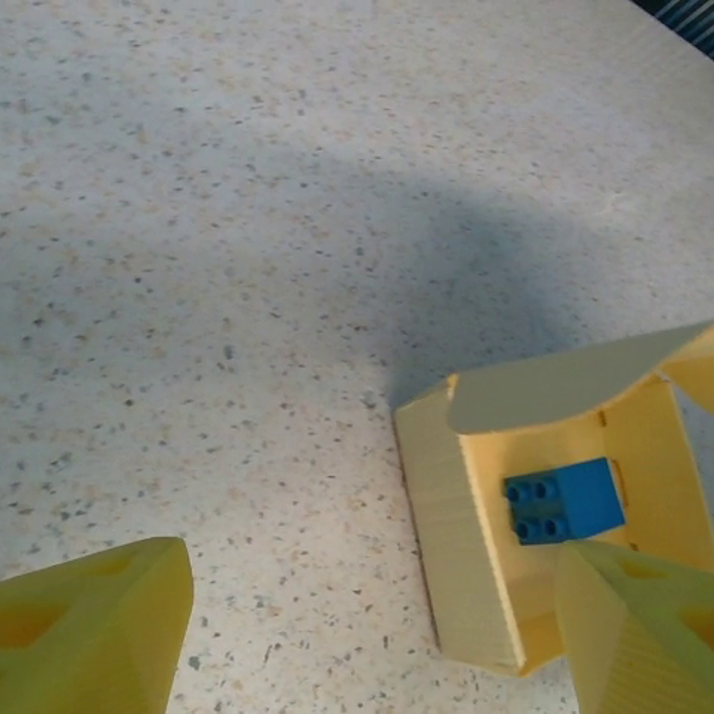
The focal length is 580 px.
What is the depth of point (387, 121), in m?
0.310
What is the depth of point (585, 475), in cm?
25.9
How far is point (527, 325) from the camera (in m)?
0.322
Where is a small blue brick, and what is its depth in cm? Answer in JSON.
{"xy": [565, 502], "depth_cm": 24.7}
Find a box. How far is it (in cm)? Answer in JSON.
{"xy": [461, 521], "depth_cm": 21.6}
